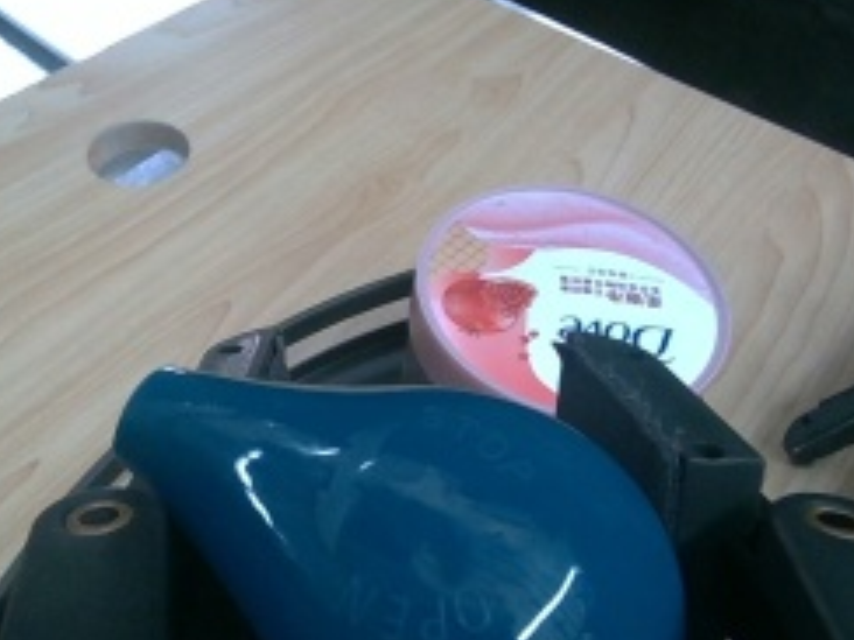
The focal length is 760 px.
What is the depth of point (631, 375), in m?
0.095
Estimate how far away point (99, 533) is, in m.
0.071
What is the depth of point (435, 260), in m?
0.238
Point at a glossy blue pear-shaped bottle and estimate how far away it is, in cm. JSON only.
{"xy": [432, 543], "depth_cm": 7.1}
